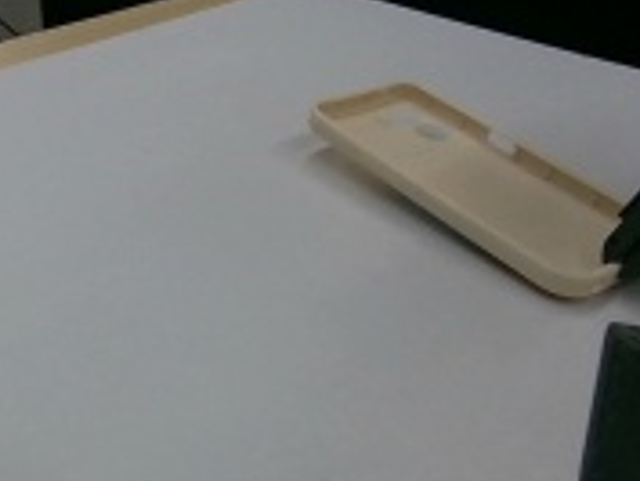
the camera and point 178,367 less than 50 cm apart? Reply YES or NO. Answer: YES
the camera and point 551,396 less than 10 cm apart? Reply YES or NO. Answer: NO
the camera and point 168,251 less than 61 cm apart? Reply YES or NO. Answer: YES
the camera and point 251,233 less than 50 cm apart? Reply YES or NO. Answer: YES
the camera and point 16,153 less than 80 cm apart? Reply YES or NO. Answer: YES
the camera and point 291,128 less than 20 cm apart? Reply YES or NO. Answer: NO
